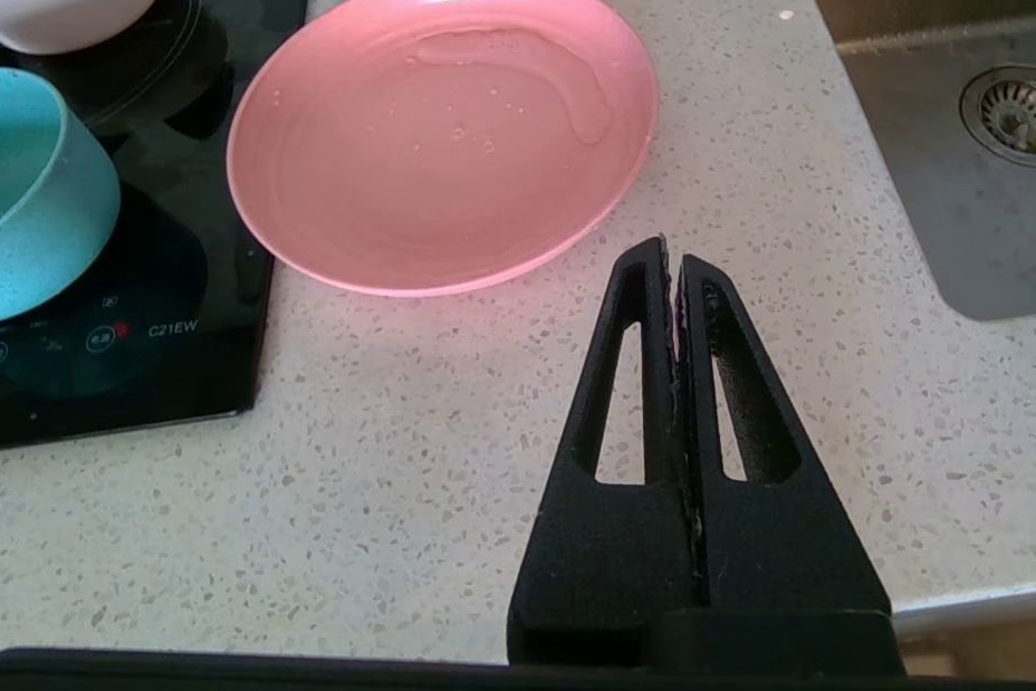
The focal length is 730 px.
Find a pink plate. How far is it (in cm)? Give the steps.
Position in the image: (442, 127)
Edges: (227, 154), (658, 111)
Apparent span = √((658 - 227)² + (154 - 111)²) = 433 px
Actual span ≈ 19.9 cm
Distance from the camera = focal length × actual span / apparent span = 730 × 19.9 / 433 = 33.5 cm
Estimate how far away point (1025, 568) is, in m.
0.245
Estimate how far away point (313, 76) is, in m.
0.382
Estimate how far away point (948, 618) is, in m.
0.250
